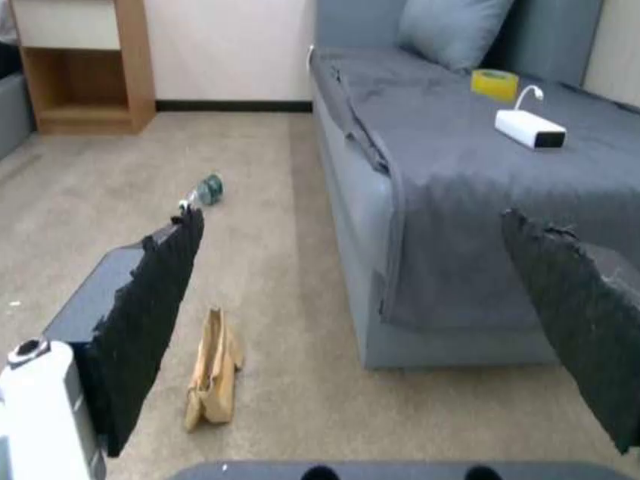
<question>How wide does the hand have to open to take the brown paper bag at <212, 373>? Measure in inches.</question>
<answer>Approximately 2.9 in.</answer>
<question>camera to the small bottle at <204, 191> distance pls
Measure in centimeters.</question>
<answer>114.4 cm or so.</answer>
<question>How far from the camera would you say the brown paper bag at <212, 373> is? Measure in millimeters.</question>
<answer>About 617 mm.</answer>
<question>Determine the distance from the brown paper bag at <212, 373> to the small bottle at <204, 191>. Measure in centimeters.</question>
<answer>Best guess: 61.9 cm.</answer>
